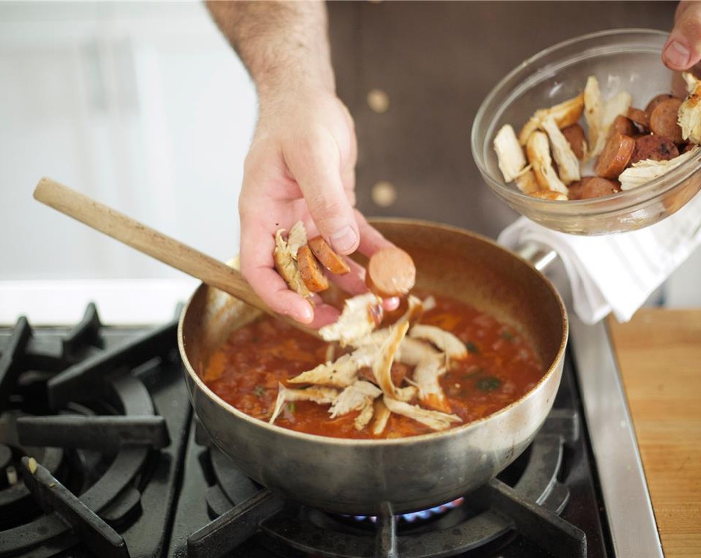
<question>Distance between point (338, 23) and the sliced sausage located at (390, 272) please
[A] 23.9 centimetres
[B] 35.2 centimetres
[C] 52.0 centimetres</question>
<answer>B</answer>
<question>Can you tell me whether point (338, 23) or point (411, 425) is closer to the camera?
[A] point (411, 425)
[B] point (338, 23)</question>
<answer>A</answer>
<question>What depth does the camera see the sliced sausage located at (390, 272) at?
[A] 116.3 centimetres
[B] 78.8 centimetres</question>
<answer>B</answer>
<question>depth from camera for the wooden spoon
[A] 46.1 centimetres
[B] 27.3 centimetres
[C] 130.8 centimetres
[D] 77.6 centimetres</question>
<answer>D</answer>
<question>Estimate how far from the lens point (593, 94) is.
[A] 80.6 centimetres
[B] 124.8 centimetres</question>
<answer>A</answer>
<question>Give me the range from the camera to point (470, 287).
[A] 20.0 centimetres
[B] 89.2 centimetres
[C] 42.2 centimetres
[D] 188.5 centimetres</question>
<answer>B</answer>
